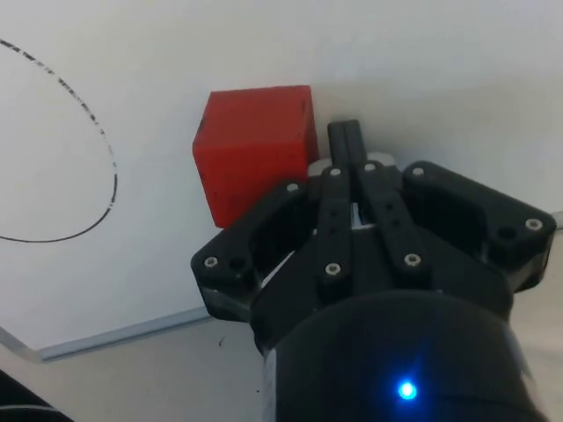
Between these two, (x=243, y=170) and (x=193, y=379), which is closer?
(x=243, y=170)

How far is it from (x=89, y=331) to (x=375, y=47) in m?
0.318

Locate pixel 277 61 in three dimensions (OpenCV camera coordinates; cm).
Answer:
(-0.3, -7.4, 25.2)

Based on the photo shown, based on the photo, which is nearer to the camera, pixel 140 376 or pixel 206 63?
pixel 206 63

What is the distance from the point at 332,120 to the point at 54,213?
187 millimetres

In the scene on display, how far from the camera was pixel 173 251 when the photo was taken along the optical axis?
0.352 m

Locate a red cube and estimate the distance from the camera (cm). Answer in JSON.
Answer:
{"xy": [253, 160], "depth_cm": 22.8}

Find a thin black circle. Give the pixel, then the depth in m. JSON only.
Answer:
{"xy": [101, 149], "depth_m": 0.299}

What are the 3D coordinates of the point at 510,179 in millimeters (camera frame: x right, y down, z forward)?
(121, -22, 287)

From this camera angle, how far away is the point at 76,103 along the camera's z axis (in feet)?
0.918

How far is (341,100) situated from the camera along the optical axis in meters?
0.263

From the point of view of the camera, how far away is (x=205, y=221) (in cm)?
33.0

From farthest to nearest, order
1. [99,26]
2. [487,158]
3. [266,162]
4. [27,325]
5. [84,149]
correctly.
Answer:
1. [27,325]
2. [84,149]
3. [487,158]
4. [99,26]
5. [266,162]

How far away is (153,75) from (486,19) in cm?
15.4

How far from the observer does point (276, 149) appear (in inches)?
8.83

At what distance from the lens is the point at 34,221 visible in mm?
347

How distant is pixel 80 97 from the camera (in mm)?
277

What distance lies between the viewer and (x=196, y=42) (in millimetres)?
250

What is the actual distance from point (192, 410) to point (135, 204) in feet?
0.907
